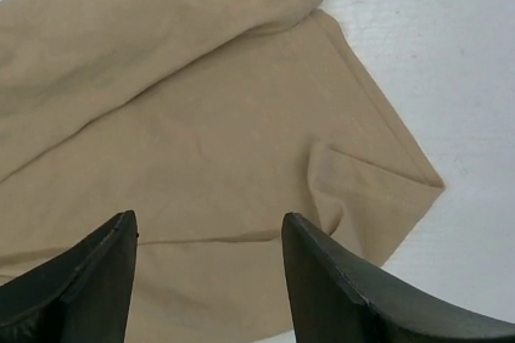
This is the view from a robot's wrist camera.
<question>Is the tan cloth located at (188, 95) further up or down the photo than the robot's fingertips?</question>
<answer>Up</answer>
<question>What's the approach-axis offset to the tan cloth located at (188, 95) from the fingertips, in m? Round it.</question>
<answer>0.14 metres</answer>
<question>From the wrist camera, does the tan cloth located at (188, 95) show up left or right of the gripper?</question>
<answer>Left</answer>
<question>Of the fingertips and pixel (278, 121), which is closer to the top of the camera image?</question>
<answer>Pixel (278, 121)</answer>
